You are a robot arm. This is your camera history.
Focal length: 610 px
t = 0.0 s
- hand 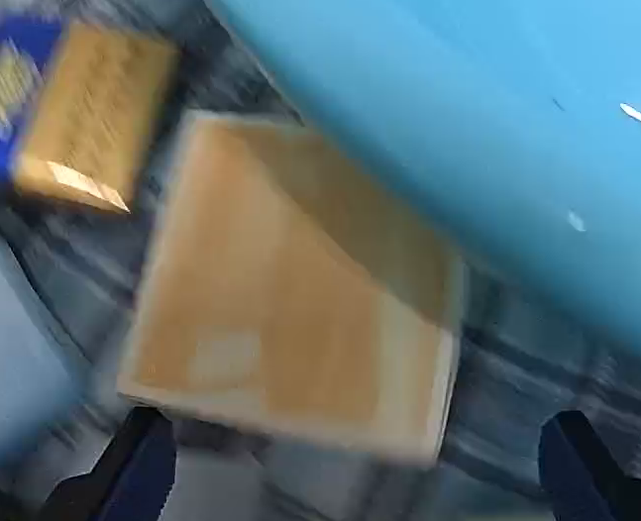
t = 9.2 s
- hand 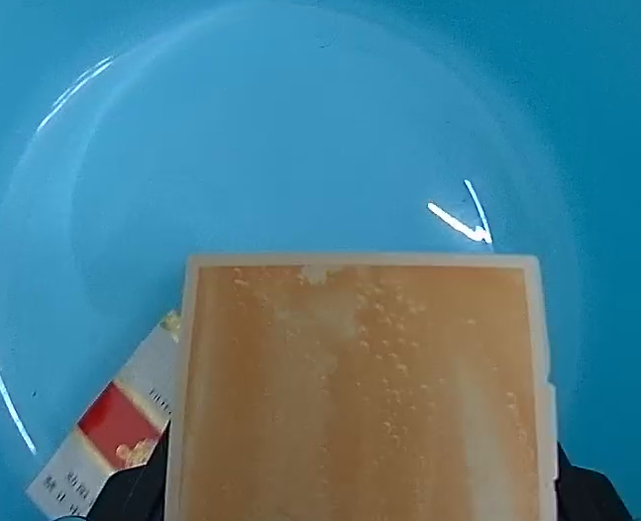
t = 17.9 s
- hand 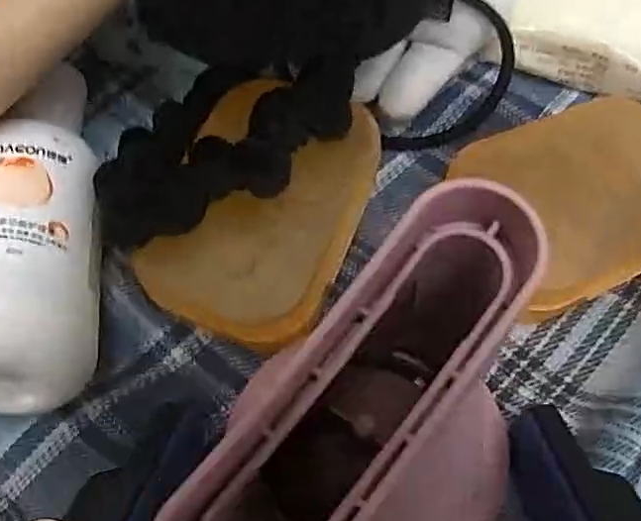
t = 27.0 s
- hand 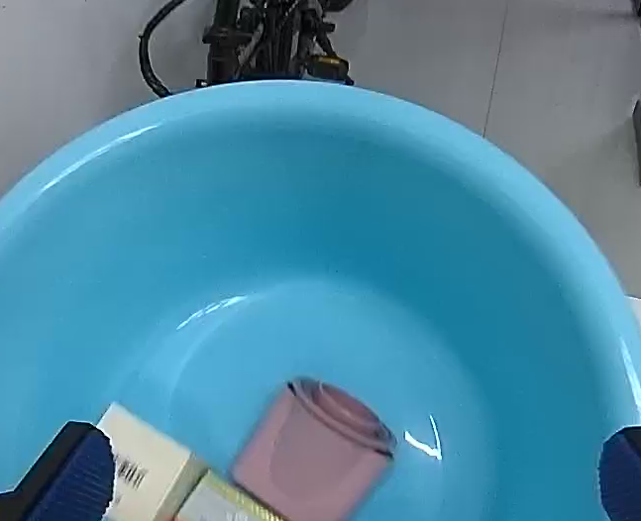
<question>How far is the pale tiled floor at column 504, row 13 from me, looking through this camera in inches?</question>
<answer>75.3</answer>
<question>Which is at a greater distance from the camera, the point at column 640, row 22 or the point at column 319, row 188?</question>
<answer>point at column 640, row 22</answer>
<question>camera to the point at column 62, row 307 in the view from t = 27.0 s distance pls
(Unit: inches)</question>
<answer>10.4</answer>
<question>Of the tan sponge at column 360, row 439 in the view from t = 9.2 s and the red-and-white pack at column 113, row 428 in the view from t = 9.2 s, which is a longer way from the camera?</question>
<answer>red-and-white pack</answer>
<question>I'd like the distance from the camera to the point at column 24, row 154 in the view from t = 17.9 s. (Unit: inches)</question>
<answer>4.6</answer>
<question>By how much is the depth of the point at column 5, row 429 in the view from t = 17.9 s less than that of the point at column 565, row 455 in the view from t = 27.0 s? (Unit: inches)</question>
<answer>3.5</answer>
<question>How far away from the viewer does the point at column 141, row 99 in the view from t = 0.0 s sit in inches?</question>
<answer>5.8</answer>
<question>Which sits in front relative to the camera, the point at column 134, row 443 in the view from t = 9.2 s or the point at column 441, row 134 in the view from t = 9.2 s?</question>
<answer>point at column 134, row 443 in the view from t = 9.2 s</answer>
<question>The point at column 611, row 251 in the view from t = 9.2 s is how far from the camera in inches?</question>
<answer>5.6</answer>
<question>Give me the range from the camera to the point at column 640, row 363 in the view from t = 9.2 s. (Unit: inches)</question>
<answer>5.3</answer>
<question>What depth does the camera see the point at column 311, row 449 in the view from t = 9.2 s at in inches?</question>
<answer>3.3</answer>
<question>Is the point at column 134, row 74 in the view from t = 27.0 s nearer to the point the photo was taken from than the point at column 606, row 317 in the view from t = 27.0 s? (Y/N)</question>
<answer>N</answer>
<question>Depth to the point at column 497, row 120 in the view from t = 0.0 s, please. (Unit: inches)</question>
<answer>2.4</answer>
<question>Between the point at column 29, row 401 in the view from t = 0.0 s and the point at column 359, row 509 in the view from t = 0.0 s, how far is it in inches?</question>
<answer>3.2</answer>
